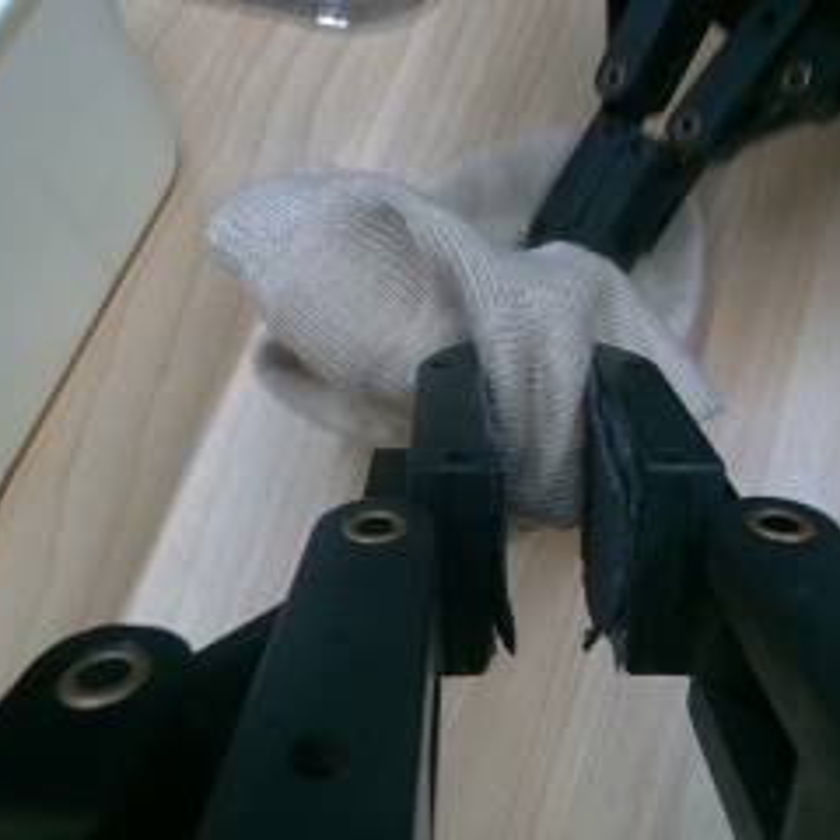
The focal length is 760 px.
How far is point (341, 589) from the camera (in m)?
0.068
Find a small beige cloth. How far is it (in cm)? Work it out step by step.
Location: (379, 281)
Edges: (359, 173), (576, 524)
Apparent size = √((576 - 359)² + (524 - 173)²) = 413 px
Physical size ≈ 5.9 cm
Depth = focal length × physical size / apparent size = 760 × 5.9 / 413 = 10.9 cm
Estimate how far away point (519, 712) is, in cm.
16.3
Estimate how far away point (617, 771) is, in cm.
15.8
